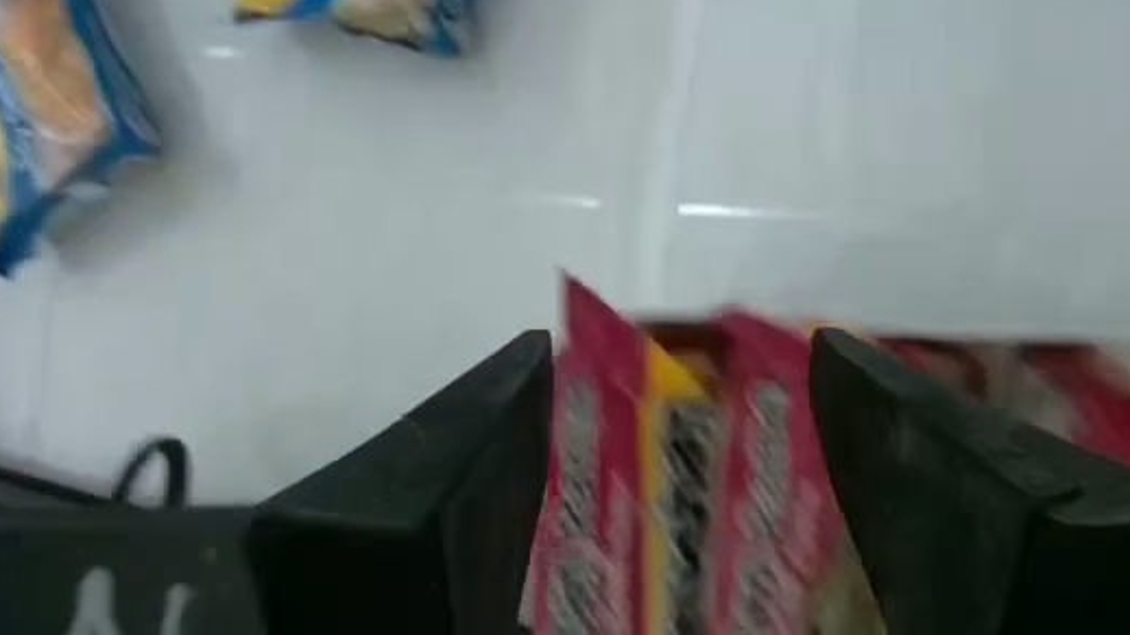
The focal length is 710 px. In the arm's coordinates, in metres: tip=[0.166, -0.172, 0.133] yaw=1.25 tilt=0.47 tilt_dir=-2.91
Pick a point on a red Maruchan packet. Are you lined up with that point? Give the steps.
Red Maruchan packet: at (784, 566)
Where the gripper would land: (725, 345)
Error right in the image ≈ 0.012 m
Error up in the image ≈ -0.043 m
Image right, in the arm's axes = (cos(yaw), sin(yaw)) = (cos(1.25), sin(1.25)) = (0.315, 0.949)
Image up, in the arm's axes = (-sin(yaw), cos(yaw)) = (-0.949, 0.315)
Move = error right × image right + error up × image up = 0.012 × (0.315, 0.949) + (-0.043) × (-0.949, 0.315) = (0.045, -0.002) m
Target = tip + move = (0.166, -0.172) + (0.045, -0.002) = (0.211, -0.174) m
Length of the move = √(0.045² + (-0.002)²) = 0.045 m
Lined up (within 0.02 m)? 0.045 ≥ 0.02, so no
